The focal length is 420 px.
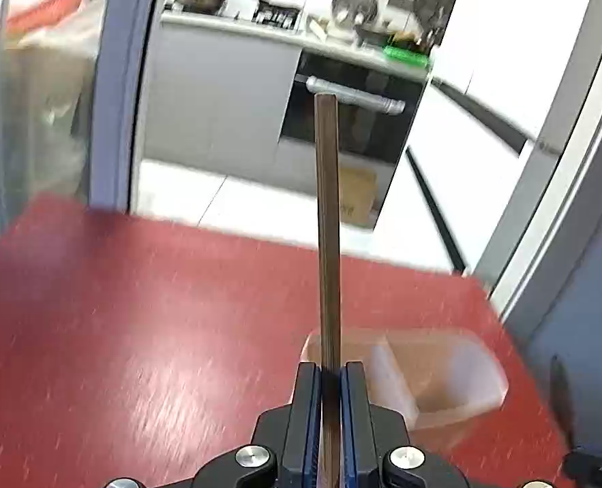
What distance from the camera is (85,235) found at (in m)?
0.547

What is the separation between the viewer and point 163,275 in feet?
1.688

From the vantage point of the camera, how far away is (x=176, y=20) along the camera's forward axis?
175.9cm

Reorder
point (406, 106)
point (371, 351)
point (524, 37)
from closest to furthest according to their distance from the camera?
point (371, 351) < point (524, 37) < point (406, 106)

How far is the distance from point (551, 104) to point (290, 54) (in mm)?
1477

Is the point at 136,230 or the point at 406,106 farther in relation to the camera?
the point at 406,106

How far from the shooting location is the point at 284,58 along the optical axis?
1.827 m

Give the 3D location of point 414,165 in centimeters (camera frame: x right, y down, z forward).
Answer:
(37.3, -26.2, 134.1)

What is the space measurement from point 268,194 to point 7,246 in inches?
65.31

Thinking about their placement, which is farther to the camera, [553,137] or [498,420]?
[553,137]

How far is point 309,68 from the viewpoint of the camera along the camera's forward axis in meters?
1.844

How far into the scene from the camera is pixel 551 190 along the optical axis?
21.34 inches

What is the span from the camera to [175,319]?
456mm

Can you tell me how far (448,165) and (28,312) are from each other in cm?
96.9

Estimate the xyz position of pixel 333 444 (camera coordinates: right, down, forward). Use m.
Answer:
(0.009, 0.060, 0.116)

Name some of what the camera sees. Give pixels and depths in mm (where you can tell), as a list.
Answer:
- red table [89,346]: 389 mm
- thin wooden chopstick [328,224]

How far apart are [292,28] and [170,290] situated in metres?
1.919

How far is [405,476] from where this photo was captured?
0.232ft
